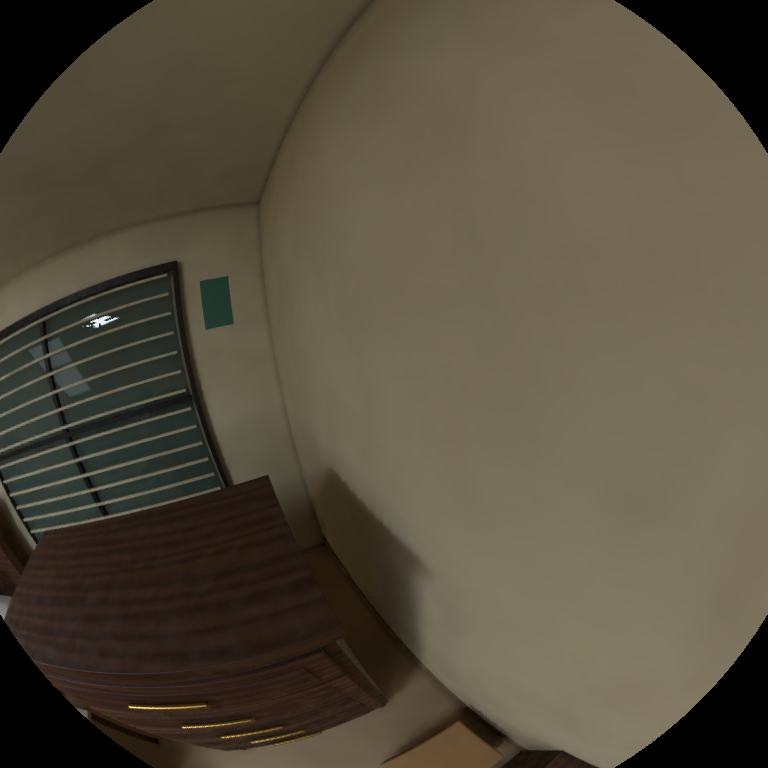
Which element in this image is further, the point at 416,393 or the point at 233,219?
the point at 233,219

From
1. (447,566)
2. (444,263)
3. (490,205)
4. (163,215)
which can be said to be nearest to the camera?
(490,205)

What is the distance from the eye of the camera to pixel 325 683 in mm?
356

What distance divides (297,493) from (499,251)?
2.053 m

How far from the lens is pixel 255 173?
98.3 centimetres

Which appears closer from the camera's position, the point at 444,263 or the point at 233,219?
the point at 444,263

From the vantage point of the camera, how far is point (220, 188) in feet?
3.310

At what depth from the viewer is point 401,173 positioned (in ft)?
1.091

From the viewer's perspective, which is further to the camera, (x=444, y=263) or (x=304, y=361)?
(x=304, y=361)

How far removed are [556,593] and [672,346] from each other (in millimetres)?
361

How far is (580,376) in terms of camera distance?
0.695 feet

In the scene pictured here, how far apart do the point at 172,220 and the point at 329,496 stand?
1890mm

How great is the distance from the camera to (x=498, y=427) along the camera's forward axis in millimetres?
317

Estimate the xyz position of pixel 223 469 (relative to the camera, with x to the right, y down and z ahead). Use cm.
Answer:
(-108.3, 57.7, 153.7)

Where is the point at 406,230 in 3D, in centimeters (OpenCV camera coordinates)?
(3.4, -23.5, 36.6)

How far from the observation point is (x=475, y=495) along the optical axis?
37.8 cm

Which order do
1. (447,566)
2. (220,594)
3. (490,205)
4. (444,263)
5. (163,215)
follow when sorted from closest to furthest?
(490,205), (444,263), (220,594), (447,566), (163,215)

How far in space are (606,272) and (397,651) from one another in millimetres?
1951

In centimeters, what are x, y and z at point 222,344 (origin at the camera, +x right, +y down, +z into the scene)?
(-98.6, -24.1, 143.4)

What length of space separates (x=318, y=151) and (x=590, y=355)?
79.8 cm

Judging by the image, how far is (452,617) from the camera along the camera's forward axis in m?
0.523

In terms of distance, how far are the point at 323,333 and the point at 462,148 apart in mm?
616

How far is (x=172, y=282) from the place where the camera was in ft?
3.872
